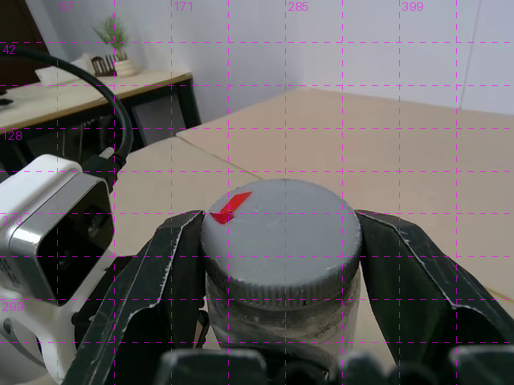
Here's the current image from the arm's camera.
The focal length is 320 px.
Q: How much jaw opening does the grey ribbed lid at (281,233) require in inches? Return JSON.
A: {"answer_in": 1.7}
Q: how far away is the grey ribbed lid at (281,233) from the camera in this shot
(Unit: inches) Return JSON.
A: {"answer_in": 3.5}
